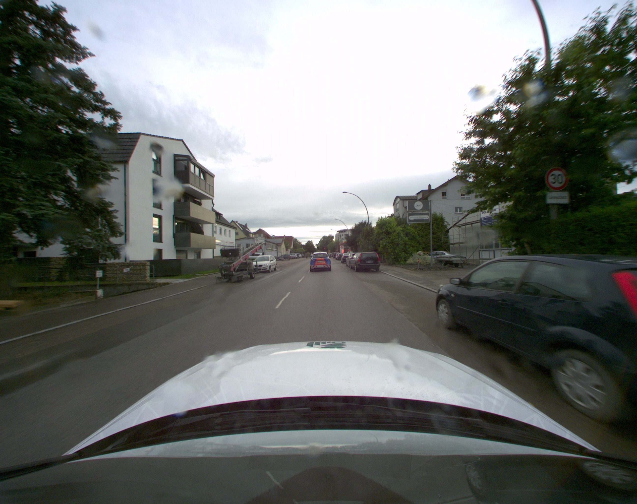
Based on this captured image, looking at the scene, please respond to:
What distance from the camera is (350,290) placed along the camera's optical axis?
9218mm

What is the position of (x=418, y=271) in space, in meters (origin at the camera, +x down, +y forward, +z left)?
(1.33, 15.73, -6.32)

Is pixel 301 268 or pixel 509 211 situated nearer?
pixel 509 211

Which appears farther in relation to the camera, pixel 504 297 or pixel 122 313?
pixel 122 313

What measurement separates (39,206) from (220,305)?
19.4 ft

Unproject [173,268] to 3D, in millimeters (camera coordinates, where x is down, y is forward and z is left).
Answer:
(1233, 16679, 10453)

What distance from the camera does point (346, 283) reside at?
36.8ft

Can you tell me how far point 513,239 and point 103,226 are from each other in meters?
15.8

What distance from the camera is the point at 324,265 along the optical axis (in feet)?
60.4

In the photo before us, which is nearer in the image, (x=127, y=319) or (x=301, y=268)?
(x=127, y=319)

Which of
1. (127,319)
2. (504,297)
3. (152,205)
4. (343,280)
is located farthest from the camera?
(152,205)

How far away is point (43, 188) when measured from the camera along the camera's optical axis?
24.1ft

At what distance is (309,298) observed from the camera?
25.4ft

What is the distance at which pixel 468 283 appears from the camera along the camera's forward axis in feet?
13.2

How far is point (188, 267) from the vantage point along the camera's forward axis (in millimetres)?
17618

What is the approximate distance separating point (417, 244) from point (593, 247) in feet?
59.6

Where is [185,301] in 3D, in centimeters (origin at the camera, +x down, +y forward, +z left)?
(174, 825, 475)

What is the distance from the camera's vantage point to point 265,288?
10403mm

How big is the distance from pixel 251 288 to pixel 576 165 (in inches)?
465

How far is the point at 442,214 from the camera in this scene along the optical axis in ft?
132

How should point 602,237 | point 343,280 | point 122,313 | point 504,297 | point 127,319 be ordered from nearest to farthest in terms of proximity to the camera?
point 504,297
point 602,237
point 127,319
point 122,313
point 343,280

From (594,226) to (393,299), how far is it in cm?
473

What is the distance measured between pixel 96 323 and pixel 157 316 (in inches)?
52.1
